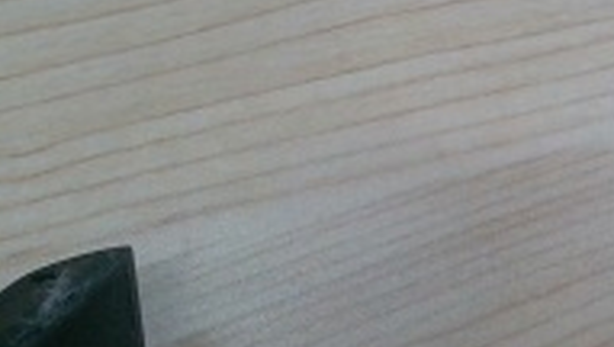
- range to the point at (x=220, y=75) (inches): 5
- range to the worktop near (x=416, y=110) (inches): 5
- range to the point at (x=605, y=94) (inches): 4
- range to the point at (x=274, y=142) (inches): 5
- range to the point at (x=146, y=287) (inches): 4
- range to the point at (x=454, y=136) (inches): 4
